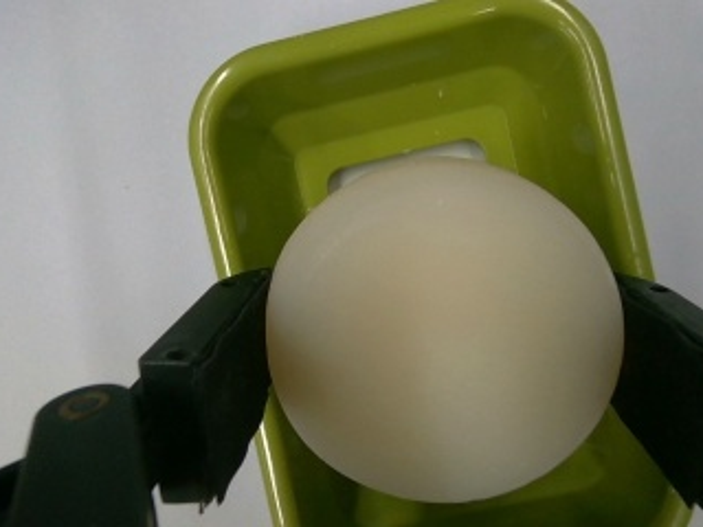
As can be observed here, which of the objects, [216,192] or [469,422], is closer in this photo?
[469,422]

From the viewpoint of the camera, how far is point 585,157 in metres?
0.101

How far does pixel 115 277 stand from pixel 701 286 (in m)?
0.172

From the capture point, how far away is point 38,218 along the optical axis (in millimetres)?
153

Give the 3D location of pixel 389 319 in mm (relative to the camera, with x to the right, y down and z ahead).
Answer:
(6, 9, 75)

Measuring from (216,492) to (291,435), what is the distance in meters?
0.039

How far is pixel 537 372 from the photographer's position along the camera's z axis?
74 millimetres

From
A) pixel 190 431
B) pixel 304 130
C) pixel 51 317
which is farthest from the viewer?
pixel 51 317

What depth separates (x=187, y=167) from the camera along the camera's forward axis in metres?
0.146

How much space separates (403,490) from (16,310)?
13.7cm

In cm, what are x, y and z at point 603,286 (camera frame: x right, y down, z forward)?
(4.1, 0.4, 7.5)

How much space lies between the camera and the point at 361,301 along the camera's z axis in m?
0.076

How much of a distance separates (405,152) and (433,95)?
0.016 metres

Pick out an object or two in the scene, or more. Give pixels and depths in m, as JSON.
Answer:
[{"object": "smooth cream-coloured round ball", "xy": [447, 330], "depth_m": 0.074}]

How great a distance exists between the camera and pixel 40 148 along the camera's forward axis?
0.152 m

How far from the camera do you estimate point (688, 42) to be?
0.127 metres

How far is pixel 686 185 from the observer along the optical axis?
0.419 ft
